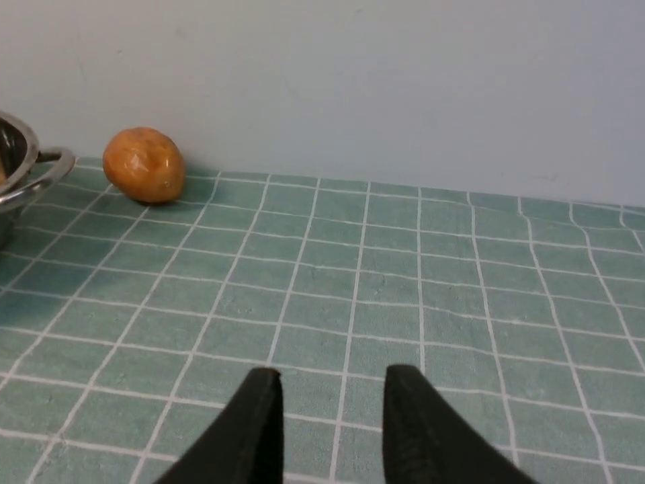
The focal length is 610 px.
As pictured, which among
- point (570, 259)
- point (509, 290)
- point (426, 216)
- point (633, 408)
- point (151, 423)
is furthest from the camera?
point (426, 216)

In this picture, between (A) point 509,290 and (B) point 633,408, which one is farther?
(A) point 509,290

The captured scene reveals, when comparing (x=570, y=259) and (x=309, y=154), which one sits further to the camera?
(x=309, y=154)

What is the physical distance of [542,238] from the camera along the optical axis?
1.735ft

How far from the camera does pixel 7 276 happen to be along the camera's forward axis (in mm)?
439

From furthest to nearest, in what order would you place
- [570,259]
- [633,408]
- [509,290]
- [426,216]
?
[426,216] > [570,259] > [509,290] > [633,408]

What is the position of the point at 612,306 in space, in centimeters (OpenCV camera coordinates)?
(21.3, 4.8, 45.2)

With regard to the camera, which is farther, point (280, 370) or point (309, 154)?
point (309, 154)

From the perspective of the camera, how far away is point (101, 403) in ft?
1.120

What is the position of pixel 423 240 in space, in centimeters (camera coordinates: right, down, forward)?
(8.5, -0.1, 51.3)

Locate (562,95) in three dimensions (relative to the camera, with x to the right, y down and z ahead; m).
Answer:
(0.207, -0.127, 0.534)

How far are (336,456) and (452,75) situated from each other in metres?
0.350

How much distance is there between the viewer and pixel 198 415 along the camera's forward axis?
0.338 metres

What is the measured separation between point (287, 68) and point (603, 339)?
338 mm

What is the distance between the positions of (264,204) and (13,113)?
273 mm

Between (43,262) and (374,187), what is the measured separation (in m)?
0.302

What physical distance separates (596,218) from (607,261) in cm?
7.9

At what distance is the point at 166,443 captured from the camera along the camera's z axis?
32.1 centimetres

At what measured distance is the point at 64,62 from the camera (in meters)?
0.569

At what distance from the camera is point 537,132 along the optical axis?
1.817ft

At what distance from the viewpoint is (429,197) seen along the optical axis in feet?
1.912

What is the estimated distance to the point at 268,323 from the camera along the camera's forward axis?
410 millimetres

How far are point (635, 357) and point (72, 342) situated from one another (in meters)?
0.364
